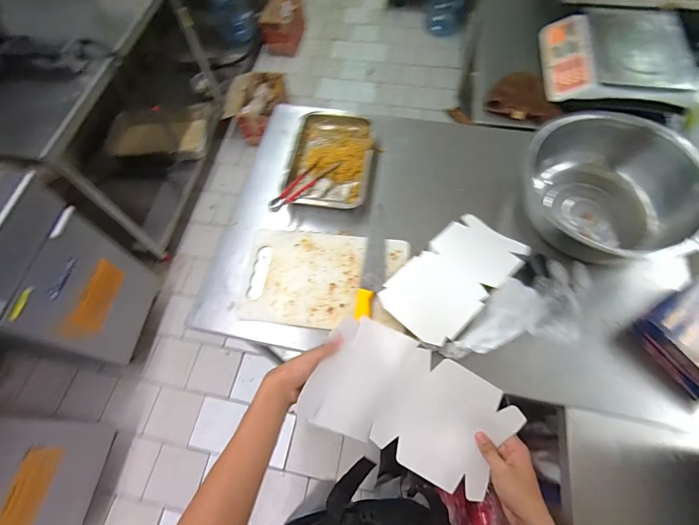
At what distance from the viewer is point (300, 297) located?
0.79 m

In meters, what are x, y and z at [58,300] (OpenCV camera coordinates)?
(-0.923, 0.120, 1.127)

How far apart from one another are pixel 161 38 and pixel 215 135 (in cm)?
57.6

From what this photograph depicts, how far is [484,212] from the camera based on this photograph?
940mm

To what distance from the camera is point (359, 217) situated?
3.044ft

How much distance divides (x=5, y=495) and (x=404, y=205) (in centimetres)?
134.5

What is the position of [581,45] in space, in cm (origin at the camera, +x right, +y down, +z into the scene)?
(65.3, -60.8, 99.9)

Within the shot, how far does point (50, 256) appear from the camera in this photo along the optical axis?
108.3 centimetres

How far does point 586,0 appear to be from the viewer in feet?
3.55

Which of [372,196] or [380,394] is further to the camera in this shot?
[372,196]

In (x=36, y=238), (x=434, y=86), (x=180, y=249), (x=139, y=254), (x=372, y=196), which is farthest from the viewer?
(x=434, y=86)

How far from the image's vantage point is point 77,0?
56.43 inches

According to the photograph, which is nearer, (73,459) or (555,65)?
(555,65)

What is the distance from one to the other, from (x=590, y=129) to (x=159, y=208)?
5.931ft

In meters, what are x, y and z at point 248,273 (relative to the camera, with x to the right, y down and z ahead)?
(-0.238, 0.027, 0.841)

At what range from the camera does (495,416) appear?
53.1 cm

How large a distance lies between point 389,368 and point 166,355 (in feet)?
4.72

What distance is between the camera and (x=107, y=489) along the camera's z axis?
54.59 inches

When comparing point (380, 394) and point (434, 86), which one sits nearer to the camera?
point (380, 394)

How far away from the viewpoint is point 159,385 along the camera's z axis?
161.0 centimetres

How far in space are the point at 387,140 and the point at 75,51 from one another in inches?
43.70

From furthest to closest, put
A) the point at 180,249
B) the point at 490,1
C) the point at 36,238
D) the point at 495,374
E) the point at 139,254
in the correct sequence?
the point at 180,249
the point at 139,254
the point at 490,1
the point at 36,238
the point at 495,374

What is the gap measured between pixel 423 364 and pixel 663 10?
1.32 metres
